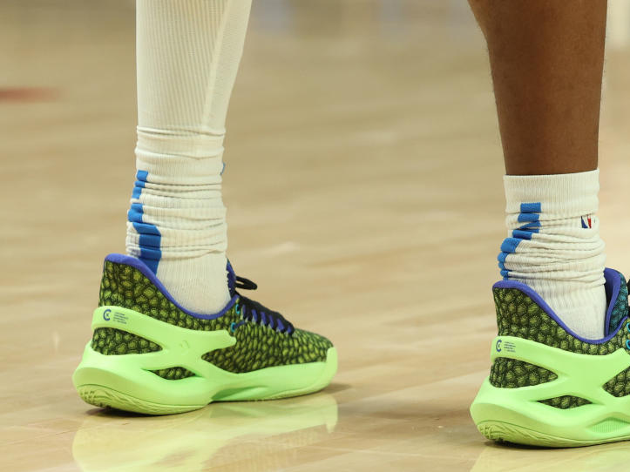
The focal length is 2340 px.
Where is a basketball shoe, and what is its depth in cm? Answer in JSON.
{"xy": [606, 375], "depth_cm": 236.9}
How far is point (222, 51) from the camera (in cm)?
255.3
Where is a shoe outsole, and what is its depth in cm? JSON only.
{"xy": [601, 424], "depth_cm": 237.2}
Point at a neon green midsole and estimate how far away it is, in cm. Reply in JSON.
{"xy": [601, 404], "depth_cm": 236.3}
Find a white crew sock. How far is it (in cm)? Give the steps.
Pixel: (558, 245)
Opposite edges: (537, 175), (585, 337)
Size in the image = sqrt((585 - 537)^2 + (337 - 175)^2) = 169 px
True size ≈ 17.2 cm
Distance from the camera = focal length * true size / size in the image = 2340 * 17.2 / 169 = 238.2 cm
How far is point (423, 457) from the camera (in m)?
2.31
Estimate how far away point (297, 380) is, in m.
2.61
